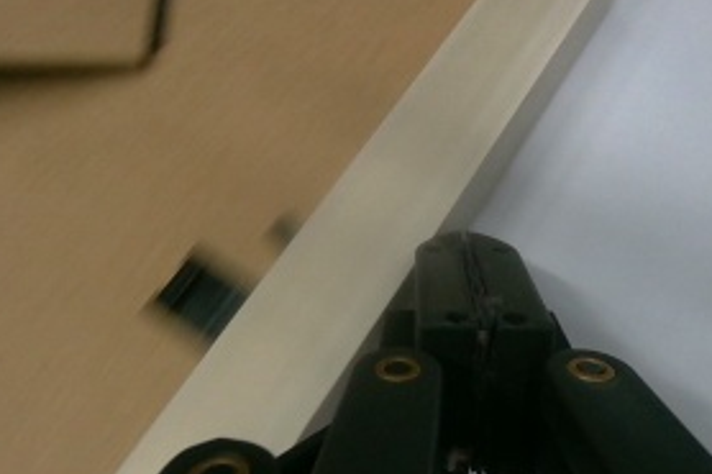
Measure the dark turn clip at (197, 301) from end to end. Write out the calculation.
Physical size ≈ 1.2 cm
Endpoints: (182, 322), (222, 269)
Size in the image = √((222 - 182)² + (322 - 269)²) = 66 px
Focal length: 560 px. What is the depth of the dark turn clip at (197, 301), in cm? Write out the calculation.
Depth = focal length × physical size / size in the image = 560 × 1.2 / 66 = 10.2 cm
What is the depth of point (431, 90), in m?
0.12
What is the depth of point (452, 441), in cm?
7.7
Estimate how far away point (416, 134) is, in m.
0.11
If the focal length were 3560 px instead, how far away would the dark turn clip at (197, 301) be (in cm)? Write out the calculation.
Depth = focal length × physical size / size in the image = 3560 × 1.2 / 66 = 64.7 cm
